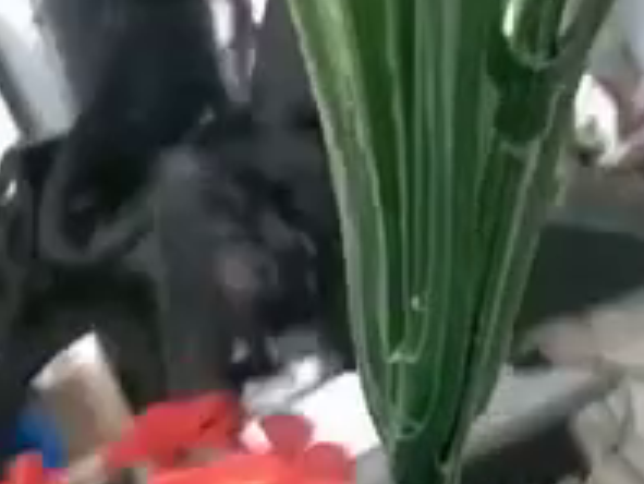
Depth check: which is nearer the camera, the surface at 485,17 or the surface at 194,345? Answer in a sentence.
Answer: Of the two, the surface at 485,17 and the surface at 194,345, the one nearest the camera is the surface at 485,17.
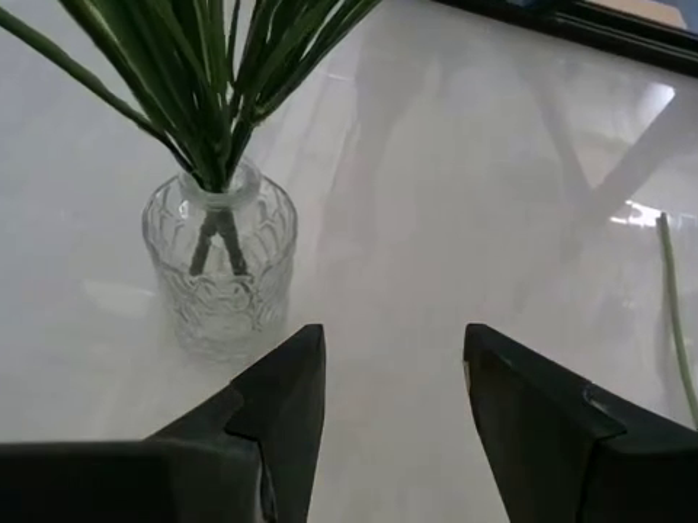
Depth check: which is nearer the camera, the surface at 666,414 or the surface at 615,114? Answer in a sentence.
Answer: Of the two, the surface at 666,414 and the surface at 615,114, the one nearest the camera is the surface at 666,414.
